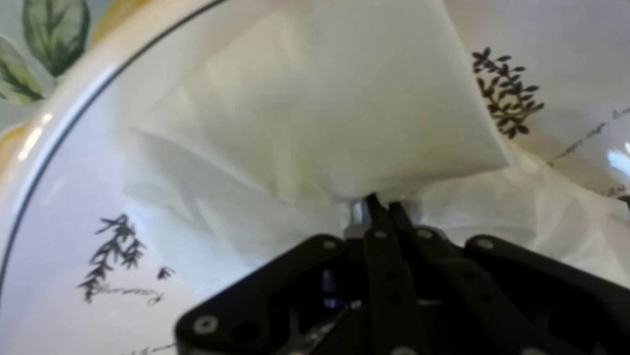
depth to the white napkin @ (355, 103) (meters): 0.142
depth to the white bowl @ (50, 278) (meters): 0.147
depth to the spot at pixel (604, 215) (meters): 0.159
